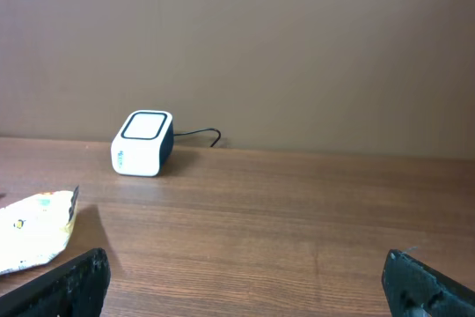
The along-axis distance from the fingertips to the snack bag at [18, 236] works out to 17.2 cm.
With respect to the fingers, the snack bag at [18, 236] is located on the left.
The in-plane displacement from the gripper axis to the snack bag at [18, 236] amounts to 25.0 cm to the left and 13.5 cm down.
